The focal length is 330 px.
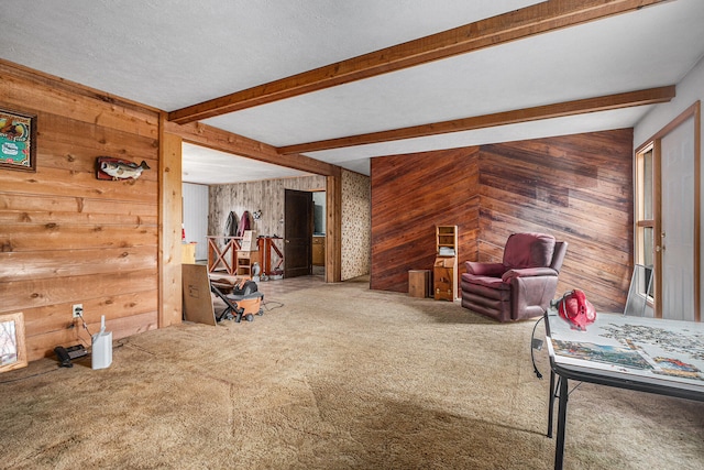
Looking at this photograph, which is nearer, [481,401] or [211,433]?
[211,433]

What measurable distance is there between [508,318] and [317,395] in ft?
8.68

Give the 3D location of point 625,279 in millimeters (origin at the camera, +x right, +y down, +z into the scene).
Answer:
(3744, 603, 4582)

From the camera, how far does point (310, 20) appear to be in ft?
6.84

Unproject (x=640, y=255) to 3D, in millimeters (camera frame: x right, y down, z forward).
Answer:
(3807, 276, 4410)

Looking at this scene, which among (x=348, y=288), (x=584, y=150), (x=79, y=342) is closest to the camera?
(x=79, y=342)

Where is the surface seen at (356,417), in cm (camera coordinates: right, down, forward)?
(3, 103, 188)

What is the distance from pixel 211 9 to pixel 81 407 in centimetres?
249

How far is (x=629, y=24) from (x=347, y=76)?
1912 millimetres

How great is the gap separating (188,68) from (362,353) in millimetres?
2772

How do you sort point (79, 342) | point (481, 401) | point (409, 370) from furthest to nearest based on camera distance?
point (79, 342) > point (409, 370) > point (481, 401)

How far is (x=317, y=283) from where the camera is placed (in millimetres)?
6898

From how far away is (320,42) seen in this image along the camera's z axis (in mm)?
2336

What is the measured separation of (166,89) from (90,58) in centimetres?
64

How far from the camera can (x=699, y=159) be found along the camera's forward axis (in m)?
2.68

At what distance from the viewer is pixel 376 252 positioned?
632 centimetres

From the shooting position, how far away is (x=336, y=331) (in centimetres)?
352

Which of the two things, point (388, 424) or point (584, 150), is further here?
point (584, 150)

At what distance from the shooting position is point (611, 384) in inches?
43.3

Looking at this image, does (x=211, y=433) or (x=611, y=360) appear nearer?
(x=611, y=360)

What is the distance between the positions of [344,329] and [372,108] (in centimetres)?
244

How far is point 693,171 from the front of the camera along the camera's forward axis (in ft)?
9.25

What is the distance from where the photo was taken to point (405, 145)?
5375 mm
